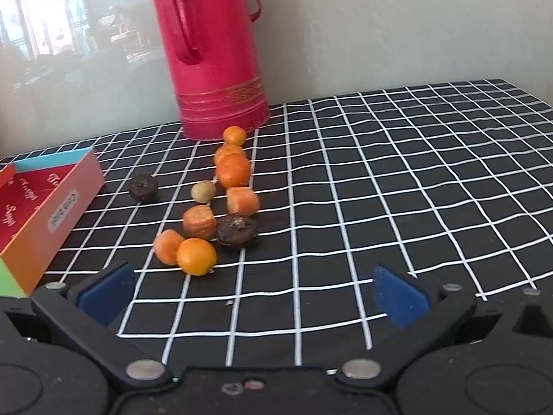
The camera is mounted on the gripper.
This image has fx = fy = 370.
Give me the width of the small orange at (196, 256), please. Give it in cm. Answer: 3.2 centimeters
What's the dark fruit at (238, 231)'s width, in cm? Answer: 3.6 centimeters
What's the camera's distance to the red-lined cardboard box at (38, 189), in cm? Answer: 50.4 centimeters
Where along the depth axis is the dark fruit at (238, 231), counting from the camera, in cm? Answer: 31.7 centimeters
